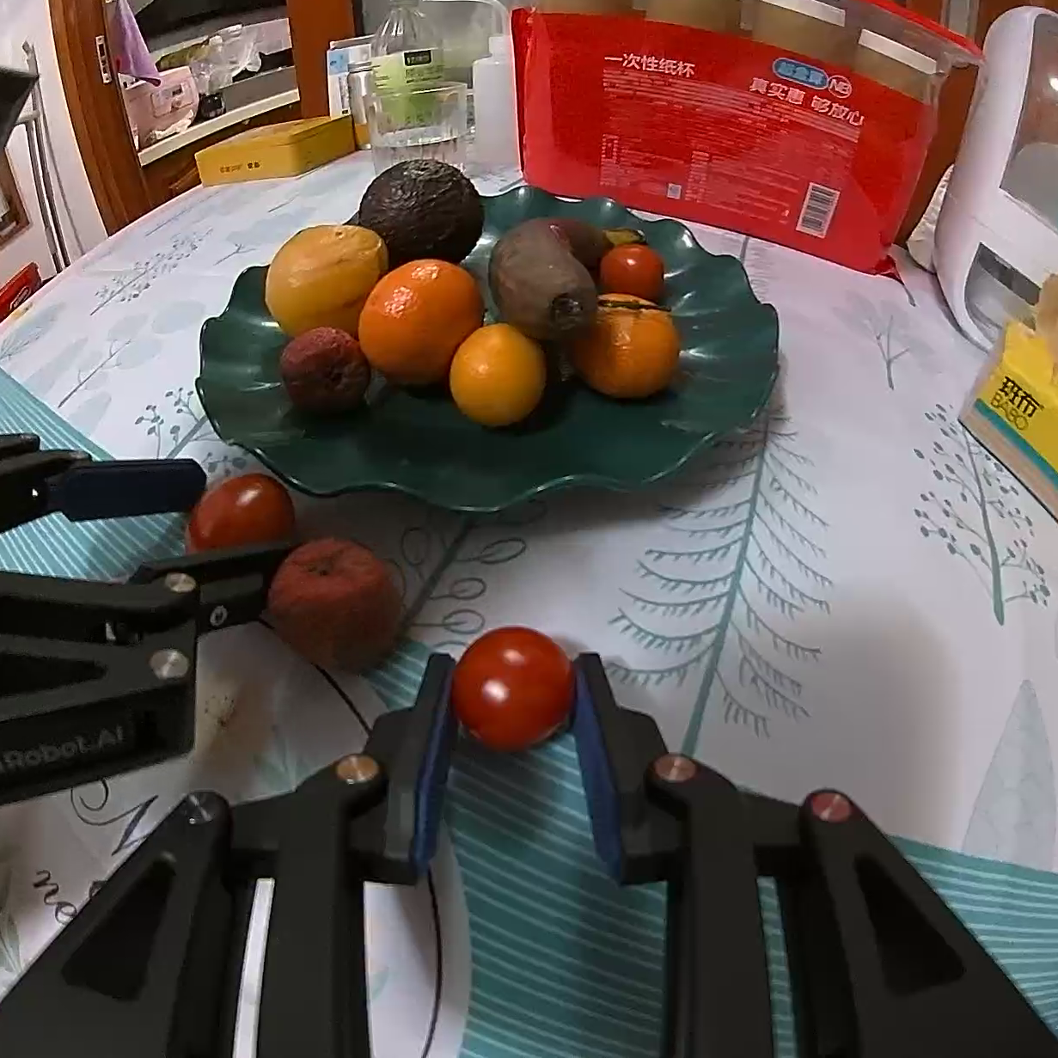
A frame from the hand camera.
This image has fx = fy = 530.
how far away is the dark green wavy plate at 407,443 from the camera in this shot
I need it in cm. About 16.7 centimeters from the camera.
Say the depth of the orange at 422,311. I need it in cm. It's 15.3 centimeters away.
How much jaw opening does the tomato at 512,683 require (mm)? I'd estimate 27 millimeters.
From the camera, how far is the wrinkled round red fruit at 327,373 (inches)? Around 6.4 inches.
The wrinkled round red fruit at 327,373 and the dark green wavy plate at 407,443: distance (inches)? I'd say 1.5 inches.
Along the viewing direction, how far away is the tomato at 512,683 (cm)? The depth is 10.6 centimeters.
